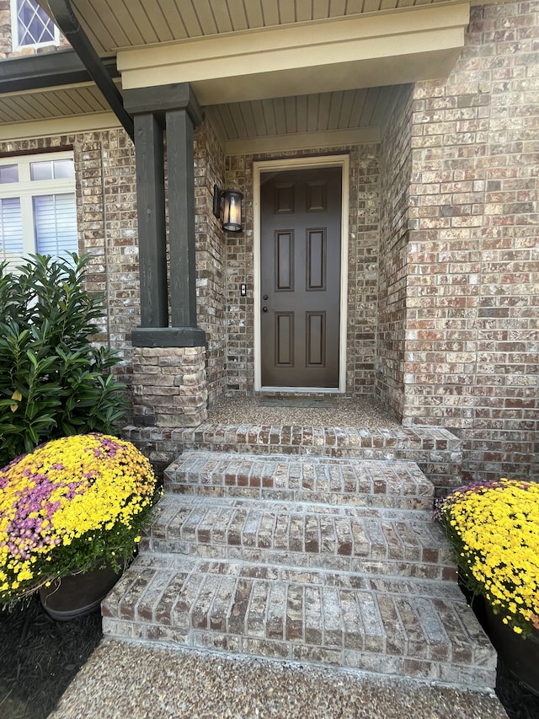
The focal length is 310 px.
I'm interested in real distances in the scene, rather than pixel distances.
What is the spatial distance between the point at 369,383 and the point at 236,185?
7.30 feet

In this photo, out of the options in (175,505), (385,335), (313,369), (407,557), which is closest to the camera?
(407,557)

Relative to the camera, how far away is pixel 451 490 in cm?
178

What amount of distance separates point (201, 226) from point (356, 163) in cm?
153

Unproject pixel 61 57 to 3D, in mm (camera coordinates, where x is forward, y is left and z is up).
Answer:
(2006, 1365, 1974)

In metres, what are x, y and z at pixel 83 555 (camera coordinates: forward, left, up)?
(1.23, 0.75, -0.79)

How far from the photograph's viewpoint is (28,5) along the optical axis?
2.40m

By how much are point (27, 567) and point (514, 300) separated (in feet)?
9.09

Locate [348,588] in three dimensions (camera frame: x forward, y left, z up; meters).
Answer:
(1.29, -0.33, -0.97)

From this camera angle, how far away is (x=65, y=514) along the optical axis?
1216 mm

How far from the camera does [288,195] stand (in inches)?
114

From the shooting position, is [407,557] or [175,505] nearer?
[407,557]

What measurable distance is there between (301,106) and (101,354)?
238 centimetres

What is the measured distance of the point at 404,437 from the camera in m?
1.82

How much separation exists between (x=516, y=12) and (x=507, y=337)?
6.10ft

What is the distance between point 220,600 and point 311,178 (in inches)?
125

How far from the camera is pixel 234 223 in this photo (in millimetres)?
2705

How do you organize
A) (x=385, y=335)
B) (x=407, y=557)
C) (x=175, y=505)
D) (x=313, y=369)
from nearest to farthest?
(x=407, y=557) < (x=175, y=505) < (x=385, y=335) < (x=313, y=369)

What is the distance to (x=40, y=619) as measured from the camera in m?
1.38

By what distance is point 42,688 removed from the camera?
3.61ft

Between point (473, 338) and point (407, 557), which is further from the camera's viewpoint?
point (473, 338)

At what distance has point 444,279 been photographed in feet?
6.32

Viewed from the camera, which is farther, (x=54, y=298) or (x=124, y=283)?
(x=124, y=283)
